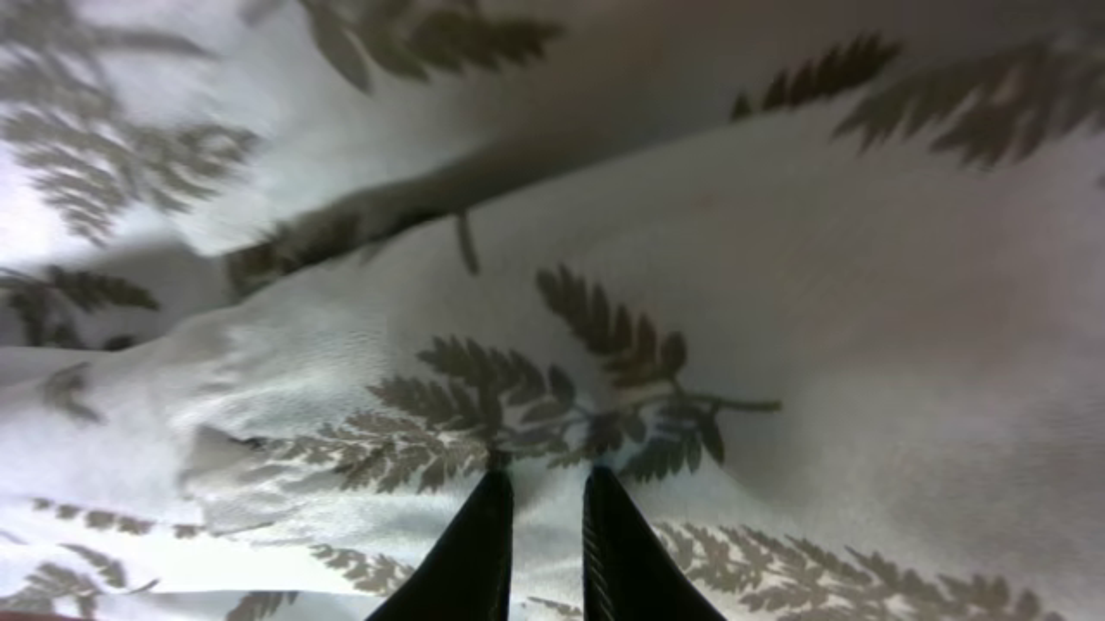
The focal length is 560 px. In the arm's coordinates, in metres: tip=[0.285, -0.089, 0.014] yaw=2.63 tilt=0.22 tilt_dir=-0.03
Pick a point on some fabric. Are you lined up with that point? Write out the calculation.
Fabric: at (769, 316)
Where the gripper would land: (550, 495)
Error right in the picture: about 0.029 m
Error up in the picture: about 0.038 m
Picture right, in the arm's axes = (cos(yaw), sin(yaw)) = (cos(2.63), sin(2.63)) = (-0.872, 0.490)
Picture up, in the arm's axes = (-sin(yaw), cos(yaw)) = (-0.490, -0.872)
Move = error right * picture right + error up * picture up = 0.029 * (-0.872, 0.490) + 0.038 * (-0.490, -0.872) = (-0.044, -0.019) m
Target = tip + move = (0.285, -0.089) + (-0.044, -0.019) = (0.241, -0.108) m
Length of the move = sqrt((-0.044)^2 + (-0.019)^2) = 0.048 m
Lined up (within 0.02 m)? 0.048 >= 0.02, so no
